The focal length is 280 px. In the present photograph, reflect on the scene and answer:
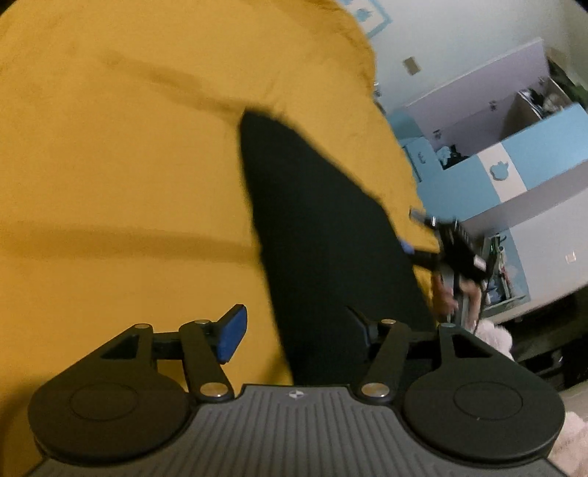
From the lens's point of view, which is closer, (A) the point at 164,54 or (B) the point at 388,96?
(A) the point at 164,54

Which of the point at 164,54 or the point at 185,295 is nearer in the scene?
the point at 185,295

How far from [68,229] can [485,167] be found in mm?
2178

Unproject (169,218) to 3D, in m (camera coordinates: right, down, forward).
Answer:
(-0.112, -0.024, 0.217)

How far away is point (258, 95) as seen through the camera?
1.423 feet

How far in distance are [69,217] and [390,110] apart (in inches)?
105.32

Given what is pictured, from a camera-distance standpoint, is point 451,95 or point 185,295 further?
point 451,95

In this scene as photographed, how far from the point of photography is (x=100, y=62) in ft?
0.670

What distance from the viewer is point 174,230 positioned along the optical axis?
215 millimetres

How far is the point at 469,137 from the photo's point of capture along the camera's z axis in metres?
1.983

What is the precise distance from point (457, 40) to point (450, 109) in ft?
2.281

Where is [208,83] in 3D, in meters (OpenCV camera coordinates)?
(-0.136, -0.247, 0.347)

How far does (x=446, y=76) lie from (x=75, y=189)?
2763mm

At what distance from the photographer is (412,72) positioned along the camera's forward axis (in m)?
1.892

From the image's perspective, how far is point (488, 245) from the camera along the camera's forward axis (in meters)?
1.711

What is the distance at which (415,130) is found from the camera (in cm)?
215.2

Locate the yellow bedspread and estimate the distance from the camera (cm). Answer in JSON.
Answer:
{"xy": [121, 176], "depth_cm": 19.5}

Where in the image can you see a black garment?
(323, 228)

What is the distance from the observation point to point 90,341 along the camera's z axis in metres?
0.127
